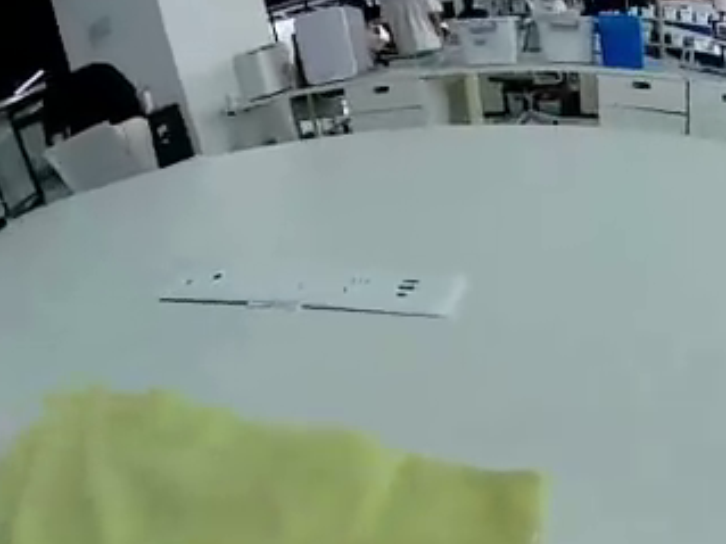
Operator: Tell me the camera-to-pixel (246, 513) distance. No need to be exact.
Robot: 21 cm
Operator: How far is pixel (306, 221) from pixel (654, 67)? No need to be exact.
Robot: 211 cm
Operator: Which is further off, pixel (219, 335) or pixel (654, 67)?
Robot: pixel (654, 67)
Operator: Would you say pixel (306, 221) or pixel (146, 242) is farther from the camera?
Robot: pixel (146, 242)
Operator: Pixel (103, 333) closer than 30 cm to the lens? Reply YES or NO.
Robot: NO
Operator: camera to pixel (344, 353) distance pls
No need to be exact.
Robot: 32 cm
